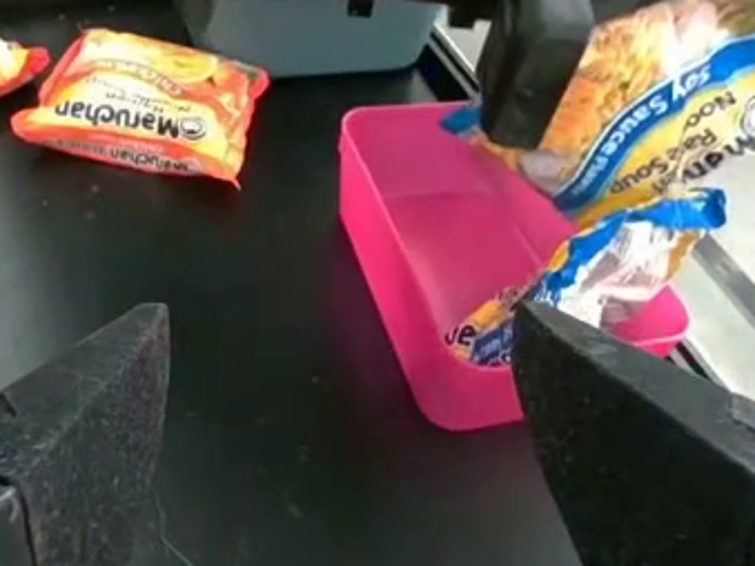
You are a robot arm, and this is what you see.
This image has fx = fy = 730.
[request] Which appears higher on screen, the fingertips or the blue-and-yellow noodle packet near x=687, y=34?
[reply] the blue-and-yellow noodle packet near x=687, y=34
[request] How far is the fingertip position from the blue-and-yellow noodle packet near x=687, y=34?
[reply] 23 cm
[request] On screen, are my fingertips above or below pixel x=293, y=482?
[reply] above
